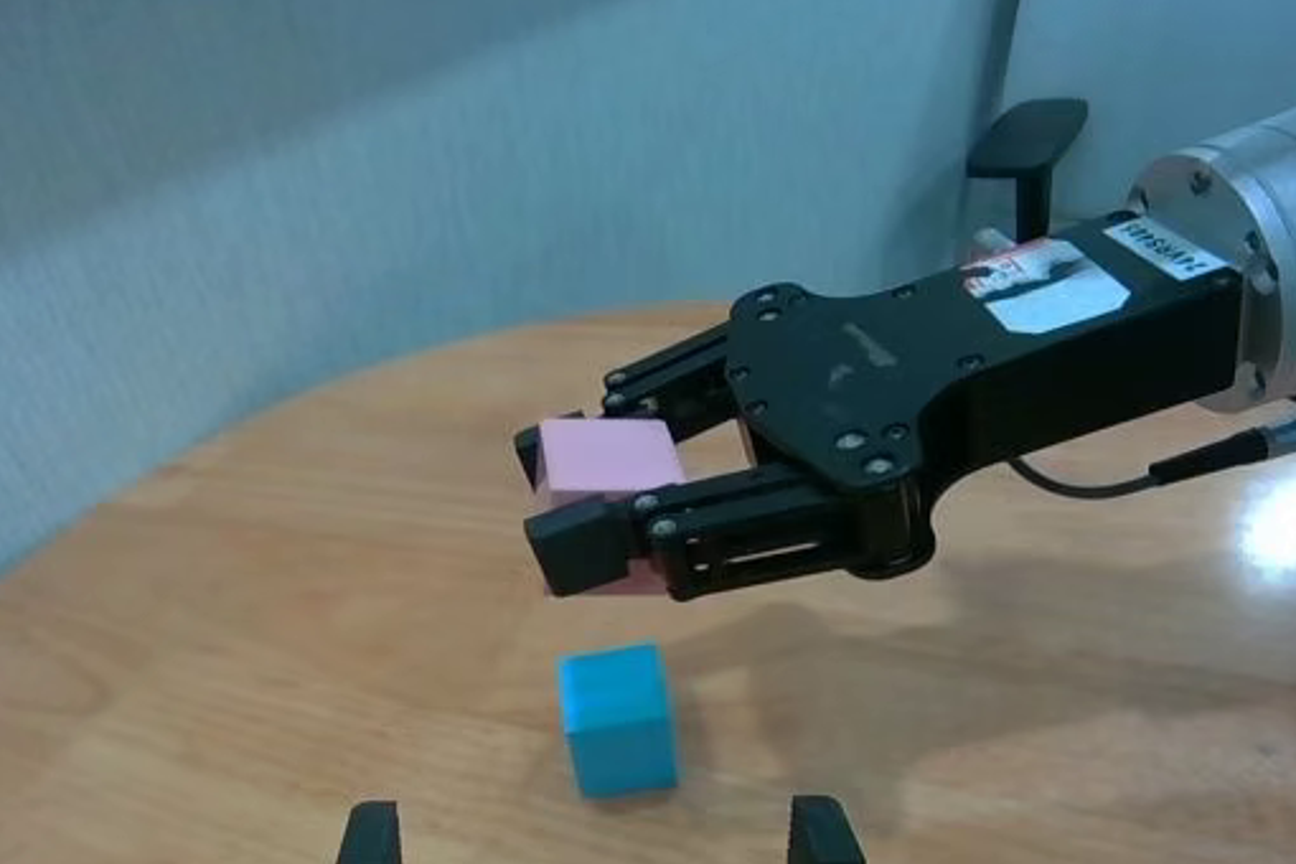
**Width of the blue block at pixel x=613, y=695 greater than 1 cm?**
Yes.

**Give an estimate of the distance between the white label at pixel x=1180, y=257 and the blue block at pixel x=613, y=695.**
Roughly 17.0 cm.

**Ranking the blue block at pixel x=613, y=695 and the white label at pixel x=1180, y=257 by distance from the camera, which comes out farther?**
It would be the blue block.

